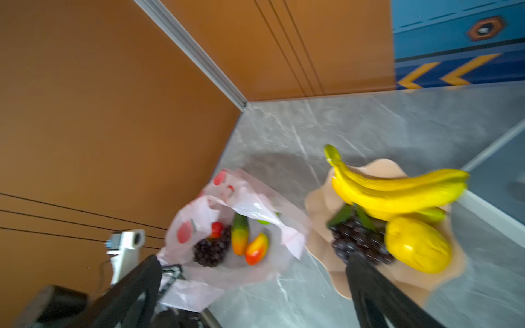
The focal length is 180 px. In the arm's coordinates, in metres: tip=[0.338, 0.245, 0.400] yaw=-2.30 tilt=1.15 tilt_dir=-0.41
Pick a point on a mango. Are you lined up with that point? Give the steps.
Mango: pixel (257, 248)
Going straight down, the gripper lands at: (369, 285)
Error right in the image ~ -0.239 m
Error up in the image ~ 0.076 m
Image right, in the arm's axes = (cos(yaw), sin(yaw)) = (cos(-2.30), sin(-2.30)) = (-0.666, -0.746)
Image up, in the arm's axes = (-sin(yaw), cos(yaw)) = (0.746, -0.666)
Move = error right * image right + error up * image up = -0.239 * (-0.666, -0.746) + 0.076 * (0.746, -0.666) = (0.216, 0.128) m
Goal = tip + move = (0.338, 0.245) + (0.216, 0.128) = (0.554, 0.373) m
Distance to move = sqrt(0.216**2 + 0.128**2) = 0.251 m
Lined up (within 0.02 m)? 0.251 >= 0.02, so no
